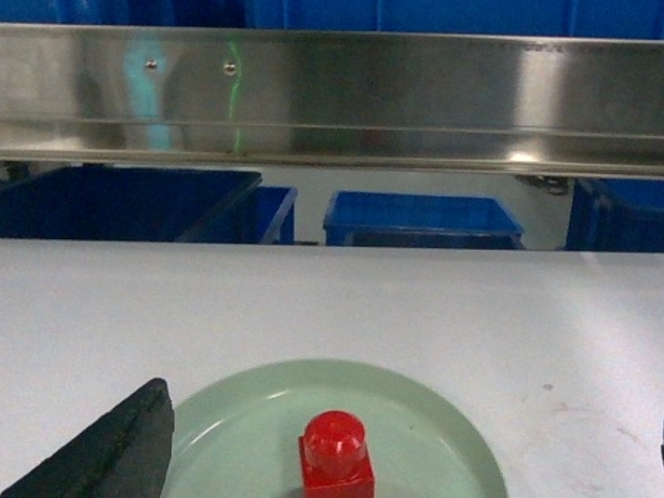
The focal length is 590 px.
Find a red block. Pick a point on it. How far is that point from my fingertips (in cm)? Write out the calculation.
Where the fingertips would meet: at (413, 402), depth ≈ 10.1 cm
Red block: at (333, 448), depth ≈ 24.5 cm
Forward = object depth - fingertip depth = 24.5 - 10.1 = 14.4 cm
Right of the fingertips ≈ -2.0 cm
Down from the fingertips ≈ 5.2 cm
Total distance = √(forward² + right² + down²) = √(14.4² + (-2.0)² + 5.2²) = 15.4 cm
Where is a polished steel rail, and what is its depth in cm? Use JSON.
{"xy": [5, 92], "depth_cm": 43.0}
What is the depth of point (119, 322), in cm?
41.6
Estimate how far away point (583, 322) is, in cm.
43.0
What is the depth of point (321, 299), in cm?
44.3
